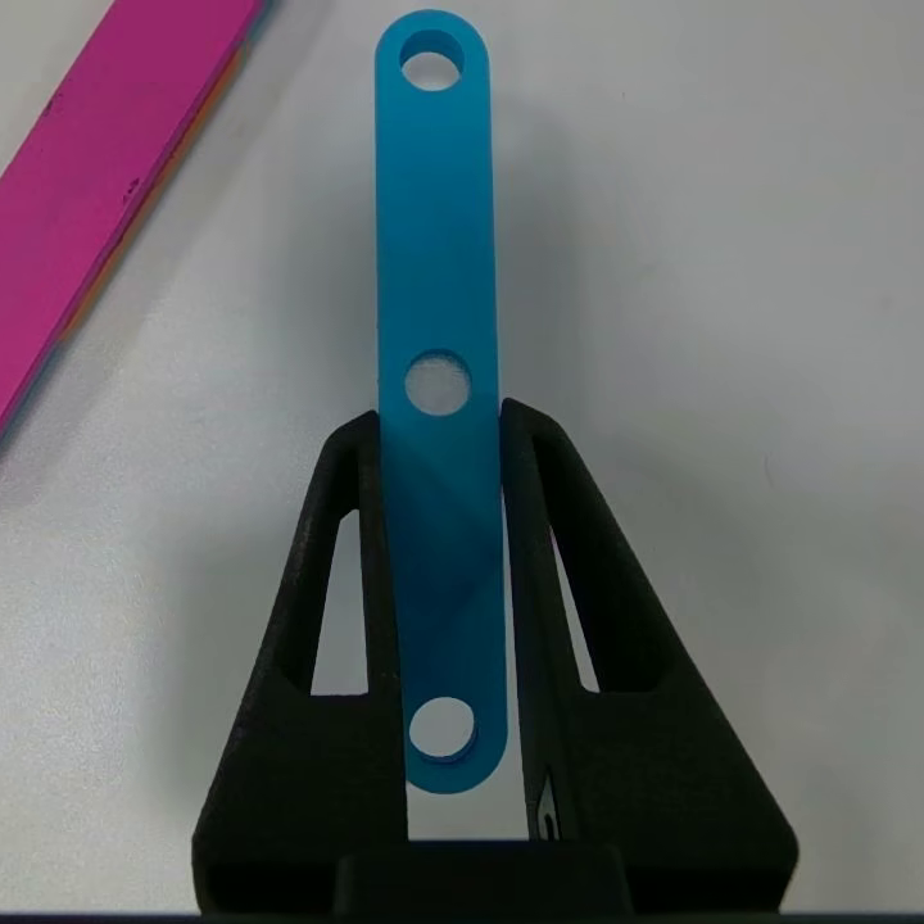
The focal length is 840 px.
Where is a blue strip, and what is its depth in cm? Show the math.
Position in the image: (435, 231)
Edge pixels: (377, 404), (500, 400)
Apparent span = sqrt((500 - 377)^2 + (404 - 400)^2) = 123 px
Physical span ≈ 1.9 cm
Depth = focal length * physical span / apparent span = 840 * 1.9 / 123 = 13.0 cm
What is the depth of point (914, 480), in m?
0.161
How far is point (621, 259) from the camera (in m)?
0.155
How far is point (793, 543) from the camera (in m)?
0.157
